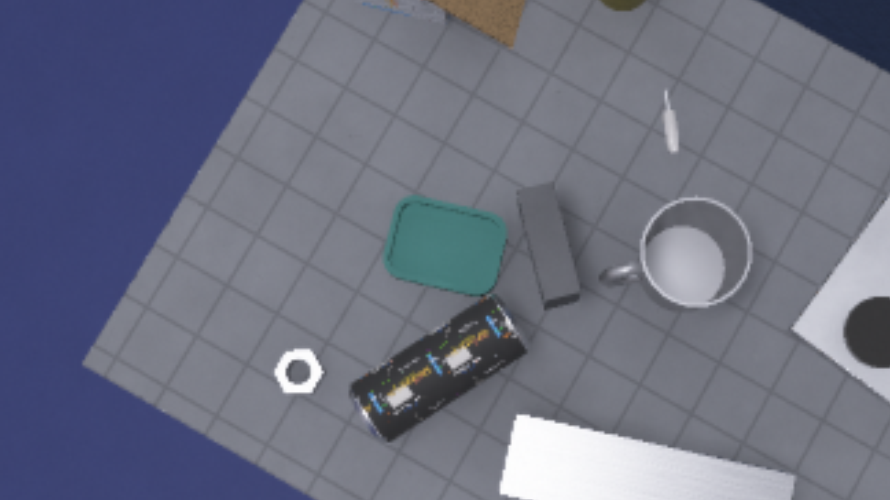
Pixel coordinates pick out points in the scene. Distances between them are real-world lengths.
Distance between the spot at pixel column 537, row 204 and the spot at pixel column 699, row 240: 141 mm
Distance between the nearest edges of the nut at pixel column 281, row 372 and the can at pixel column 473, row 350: 26 mm
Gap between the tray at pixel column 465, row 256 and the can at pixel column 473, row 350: 7 mm
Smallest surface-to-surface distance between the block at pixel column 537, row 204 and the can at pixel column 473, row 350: 25 mm
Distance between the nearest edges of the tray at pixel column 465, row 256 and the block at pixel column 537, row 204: 13 mm
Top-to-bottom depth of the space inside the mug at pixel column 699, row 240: 83 mm
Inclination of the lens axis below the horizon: 80°
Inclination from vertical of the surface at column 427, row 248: 90°
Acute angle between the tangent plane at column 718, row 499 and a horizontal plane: 0°
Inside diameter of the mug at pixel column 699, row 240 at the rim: 75 mm
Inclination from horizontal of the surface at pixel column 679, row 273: 0°
